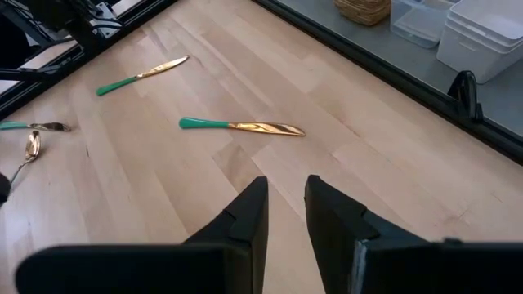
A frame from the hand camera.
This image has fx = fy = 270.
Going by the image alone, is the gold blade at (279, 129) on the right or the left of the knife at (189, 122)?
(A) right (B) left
(A)
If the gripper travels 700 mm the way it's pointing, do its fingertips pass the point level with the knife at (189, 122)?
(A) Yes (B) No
(A)
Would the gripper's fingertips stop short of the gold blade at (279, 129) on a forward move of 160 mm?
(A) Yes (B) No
(A)
